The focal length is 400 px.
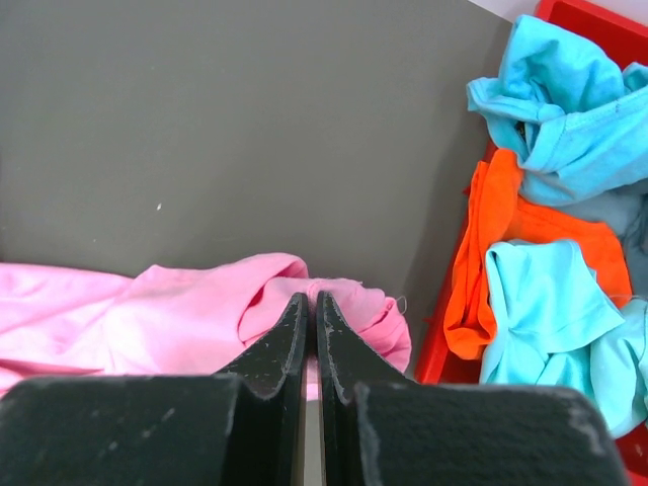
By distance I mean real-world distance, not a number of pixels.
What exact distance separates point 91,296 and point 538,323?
1.287 ft

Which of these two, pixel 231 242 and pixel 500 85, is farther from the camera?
pixel 231 242

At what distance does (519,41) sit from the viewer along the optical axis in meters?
0.30

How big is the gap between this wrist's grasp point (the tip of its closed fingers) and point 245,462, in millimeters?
114

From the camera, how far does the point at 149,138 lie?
41.3 cm

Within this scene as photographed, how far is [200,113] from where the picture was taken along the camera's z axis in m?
0.42

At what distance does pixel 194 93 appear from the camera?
1.400ft

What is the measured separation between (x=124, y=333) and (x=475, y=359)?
31.8 cm

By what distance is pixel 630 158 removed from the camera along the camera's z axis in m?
0.30

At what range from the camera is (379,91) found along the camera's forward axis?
44.8 cm

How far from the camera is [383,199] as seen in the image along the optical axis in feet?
1.40

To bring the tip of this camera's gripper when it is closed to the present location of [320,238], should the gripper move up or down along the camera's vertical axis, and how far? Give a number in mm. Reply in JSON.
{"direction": "up", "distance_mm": 28}

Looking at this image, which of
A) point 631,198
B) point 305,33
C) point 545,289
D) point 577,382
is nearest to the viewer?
point 545,289

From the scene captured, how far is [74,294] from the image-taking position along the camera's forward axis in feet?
1.17

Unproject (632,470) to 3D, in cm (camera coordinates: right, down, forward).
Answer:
(28.9, 21.0, 36.9)

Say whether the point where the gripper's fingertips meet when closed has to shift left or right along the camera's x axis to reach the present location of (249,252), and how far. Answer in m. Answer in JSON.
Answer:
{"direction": "left", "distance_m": 0.071}

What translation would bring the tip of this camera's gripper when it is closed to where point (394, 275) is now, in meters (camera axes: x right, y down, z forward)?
(0.077, 0.010, 0.262)

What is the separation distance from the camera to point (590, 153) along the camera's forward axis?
29.7 cm

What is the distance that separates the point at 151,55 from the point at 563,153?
0.42 m

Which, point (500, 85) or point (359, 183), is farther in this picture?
point (359, 183)

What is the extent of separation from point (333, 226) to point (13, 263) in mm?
313

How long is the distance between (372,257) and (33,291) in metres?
0.32

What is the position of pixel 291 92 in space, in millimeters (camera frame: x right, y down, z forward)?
(-36, -170, 438)

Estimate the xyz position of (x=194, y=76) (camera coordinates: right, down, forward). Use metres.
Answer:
(-0.141, -0.186, 0.430)

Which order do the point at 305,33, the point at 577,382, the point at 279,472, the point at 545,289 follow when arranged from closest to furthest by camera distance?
the point at 279,472 → the point at 545,289 → the point at 577,382 → the point at 305,33

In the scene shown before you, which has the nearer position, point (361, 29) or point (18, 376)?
point (18, 376)

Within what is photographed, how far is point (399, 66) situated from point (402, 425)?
19.17 inches
